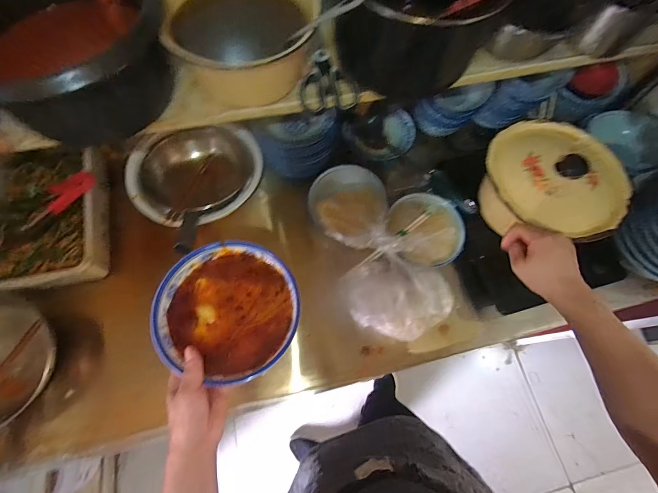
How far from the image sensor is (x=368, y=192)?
660 millimetres

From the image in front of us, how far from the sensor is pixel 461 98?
0.705 meters

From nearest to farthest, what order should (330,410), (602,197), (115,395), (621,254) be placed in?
(602,197) < (621,254) < (115,395) < (330,410)

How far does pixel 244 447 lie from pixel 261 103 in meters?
1.245

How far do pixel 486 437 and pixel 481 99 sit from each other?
134.2 centimetres

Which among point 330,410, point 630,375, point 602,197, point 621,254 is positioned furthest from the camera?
point 330,410

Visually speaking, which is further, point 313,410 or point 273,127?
point 313,410

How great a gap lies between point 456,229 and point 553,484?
1.332 metres

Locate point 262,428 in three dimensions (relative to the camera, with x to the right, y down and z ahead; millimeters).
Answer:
(-258, 705, 1243)

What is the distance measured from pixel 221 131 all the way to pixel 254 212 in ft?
0.638

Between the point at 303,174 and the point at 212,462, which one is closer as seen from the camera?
the point at 212,462

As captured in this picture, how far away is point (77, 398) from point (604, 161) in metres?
1.107

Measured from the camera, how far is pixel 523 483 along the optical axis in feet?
4.242

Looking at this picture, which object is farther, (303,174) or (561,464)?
(561,464)

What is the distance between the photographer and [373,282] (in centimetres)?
58.4

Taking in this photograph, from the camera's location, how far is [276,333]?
17.83 inches

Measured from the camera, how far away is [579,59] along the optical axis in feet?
1.946

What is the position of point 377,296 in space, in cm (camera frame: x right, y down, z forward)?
(9.0, 9.2, 59.0)

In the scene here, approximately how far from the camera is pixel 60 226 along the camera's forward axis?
64.4 cm

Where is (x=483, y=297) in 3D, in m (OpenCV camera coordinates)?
(0.310, 0.101, 0.645)

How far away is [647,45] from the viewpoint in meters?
0.670

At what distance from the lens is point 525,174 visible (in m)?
0.570

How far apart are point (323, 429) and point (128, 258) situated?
3.113 ft
